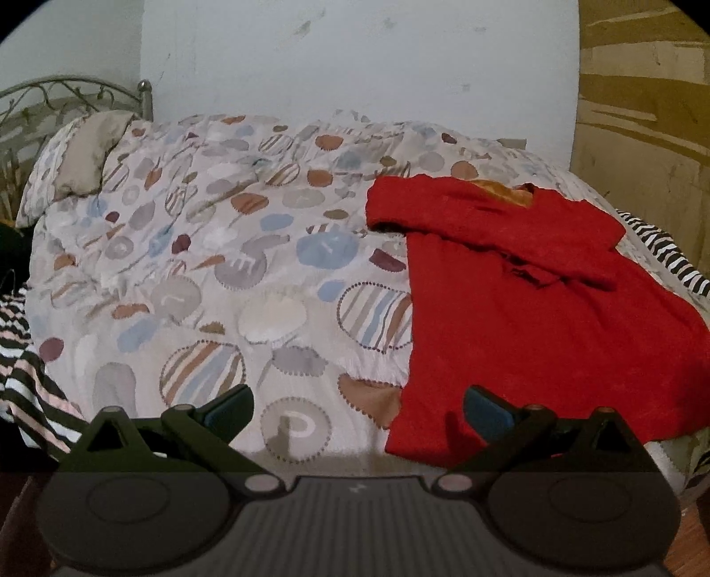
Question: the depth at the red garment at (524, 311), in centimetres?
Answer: 27.8 centimetres

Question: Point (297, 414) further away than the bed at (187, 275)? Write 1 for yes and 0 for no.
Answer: 0

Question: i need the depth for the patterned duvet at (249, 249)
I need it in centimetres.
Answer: 40.0 centimetres

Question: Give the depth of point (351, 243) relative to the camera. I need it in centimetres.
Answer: 37.3 centimetres

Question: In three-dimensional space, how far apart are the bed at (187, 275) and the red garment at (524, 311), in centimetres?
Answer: 37.3 centimetres

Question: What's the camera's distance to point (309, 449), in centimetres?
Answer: 20.5 centimetres

